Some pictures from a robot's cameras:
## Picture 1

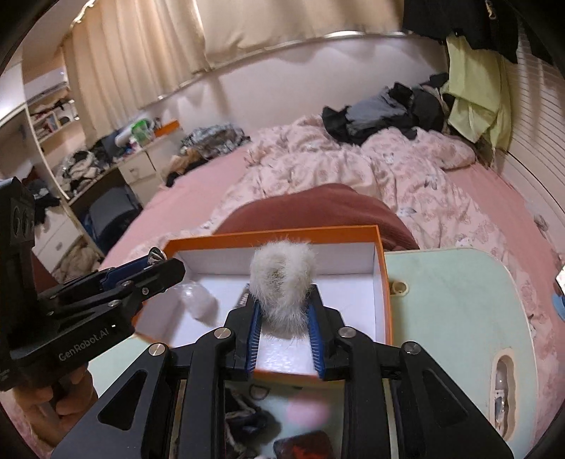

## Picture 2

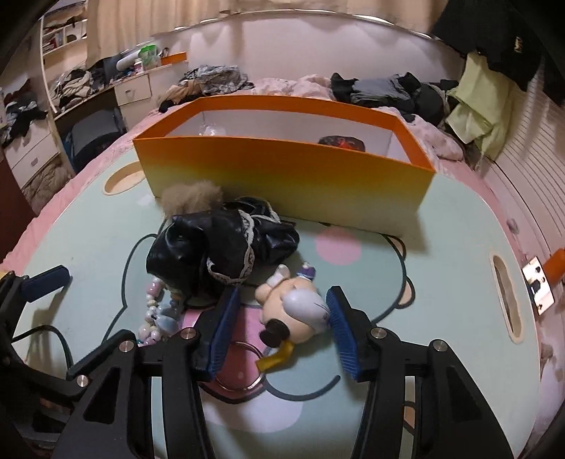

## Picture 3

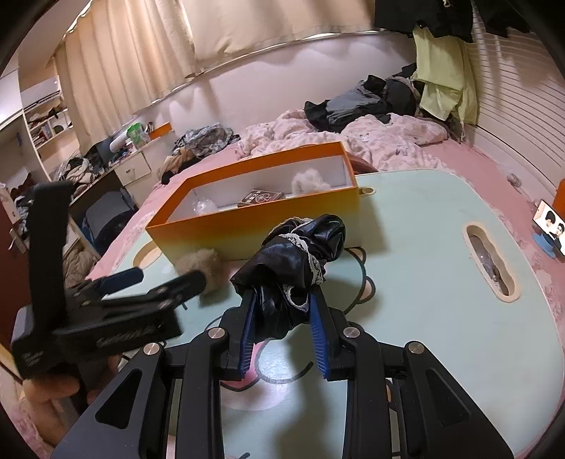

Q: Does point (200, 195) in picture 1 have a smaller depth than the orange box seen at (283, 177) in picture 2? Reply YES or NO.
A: NO
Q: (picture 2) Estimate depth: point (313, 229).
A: 6.4 inches
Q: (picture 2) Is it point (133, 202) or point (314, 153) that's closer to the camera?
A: point (314, 153)
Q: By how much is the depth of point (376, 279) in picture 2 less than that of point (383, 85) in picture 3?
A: 27.2 inches
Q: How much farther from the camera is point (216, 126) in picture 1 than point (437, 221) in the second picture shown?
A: 41.3 inches
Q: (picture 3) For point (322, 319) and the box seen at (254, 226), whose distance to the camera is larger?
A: the box seen at (254, 226)
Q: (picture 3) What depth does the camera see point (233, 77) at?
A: 43.6 inches
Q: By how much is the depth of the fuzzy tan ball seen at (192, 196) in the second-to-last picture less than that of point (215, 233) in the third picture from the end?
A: 8.5 inches
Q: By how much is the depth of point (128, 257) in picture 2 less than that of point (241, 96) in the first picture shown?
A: 38.8 inches
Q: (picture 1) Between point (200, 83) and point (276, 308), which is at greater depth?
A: point (200, 83)
